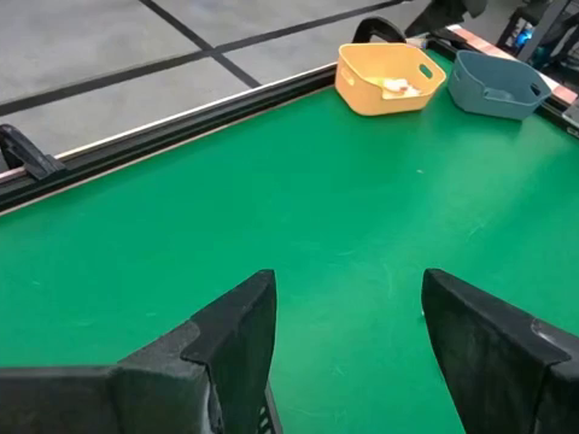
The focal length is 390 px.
Is it point (503, 220) or point (469, 363) that's closer to the camera? Point (469, 363)
What depth would a depth sensor at the camera report for point (487, 197)? 0.508 m
Given 0.89 m, is point (402, 127) nearer the camera than that? (Y/N) Y
Camera-to-point (71, 92) range? 1.739 m
So how far away from us is point (287, 270) in this picture? 0.379 m
Work out how far point (174, 209) is from the camera's viewpoint. 0.399 m
